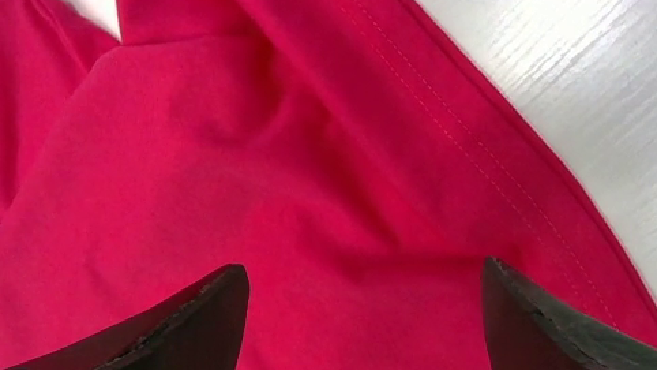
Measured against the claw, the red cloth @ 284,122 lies left.
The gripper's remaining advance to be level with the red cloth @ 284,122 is 9 centimeters.
